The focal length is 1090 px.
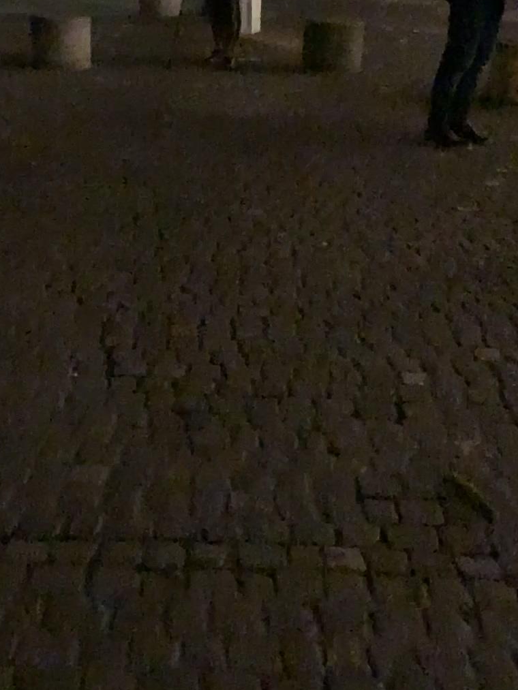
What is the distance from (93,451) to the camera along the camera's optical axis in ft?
8.57

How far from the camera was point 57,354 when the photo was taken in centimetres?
315

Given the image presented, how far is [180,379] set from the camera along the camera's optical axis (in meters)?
3.03

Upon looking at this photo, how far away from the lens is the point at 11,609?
6.58 ft

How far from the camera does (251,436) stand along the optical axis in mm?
2746

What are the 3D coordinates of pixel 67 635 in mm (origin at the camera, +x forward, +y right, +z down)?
(1949, -345, 525)

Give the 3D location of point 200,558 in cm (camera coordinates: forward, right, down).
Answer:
(221, -12, 43)

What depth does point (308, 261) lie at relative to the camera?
4096mm

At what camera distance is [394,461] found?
2.68 meters

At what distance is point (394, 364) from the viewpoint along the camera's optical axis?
10.6 ft

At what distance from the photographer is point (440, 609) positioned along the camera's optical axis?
2112 mm
